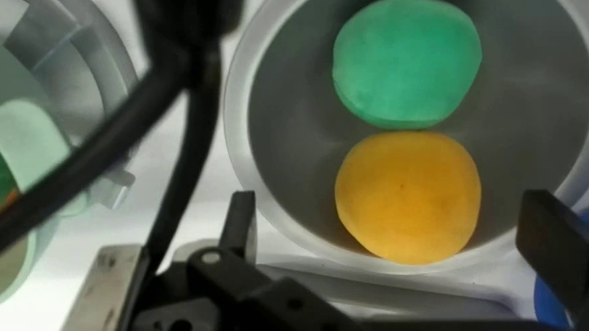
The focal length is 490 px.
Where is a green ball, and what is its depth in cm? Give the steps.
Location: (407, 54)
Opposite edges: (333, 62), (479, 62)
Apparent size = 479 − 333 = 146 px
Physical size ≈ 6.0 cm
Distance = focal length × physical size ÷ apparent size = 490 × 6.0 ÷ 146 = 20.1 cm
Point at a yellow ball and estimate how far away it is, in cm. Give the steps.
Location: (407, 182)
Opposite edges: (335, 198), (480, 198)
Apparent size = 480 − 335 = 145 px
Physical size ≈ 6.4 cm
Distance = focal length × physical size ÷ apparent size = 490 × 6.4 ÷ 145 = 21.6 cm
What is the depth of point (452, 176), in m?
0.209
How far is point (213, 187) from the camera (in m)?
0.231
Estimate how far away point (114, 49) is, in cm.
19.9
